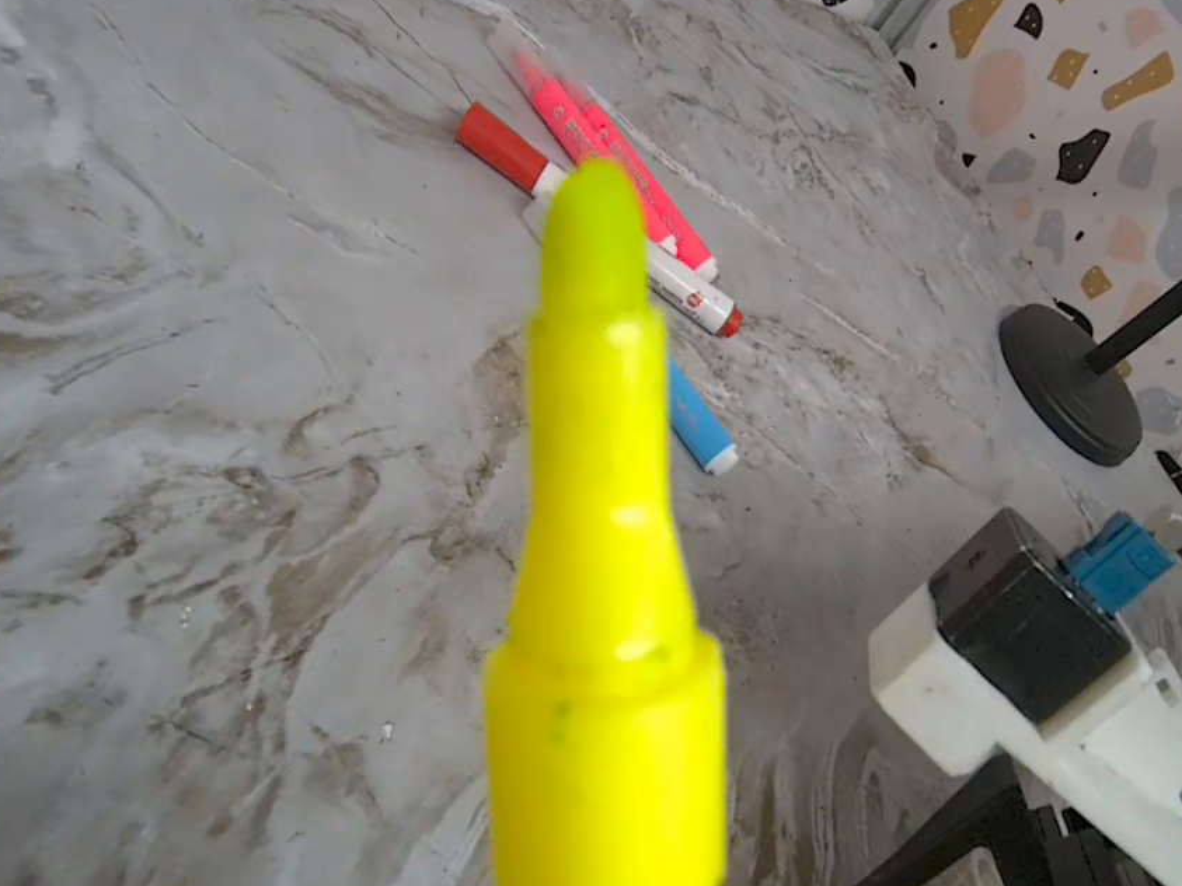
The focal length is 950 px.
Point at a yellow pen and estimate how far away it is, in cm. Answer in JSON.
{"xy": [603, 672], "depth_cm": 5.2}
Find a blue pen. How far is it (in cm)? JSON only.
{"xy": [697, 421], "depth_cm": 37.7}
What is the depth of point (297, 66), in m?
0.37
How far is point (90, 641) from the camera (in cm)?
22.8
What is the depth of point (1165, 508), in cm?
61.7
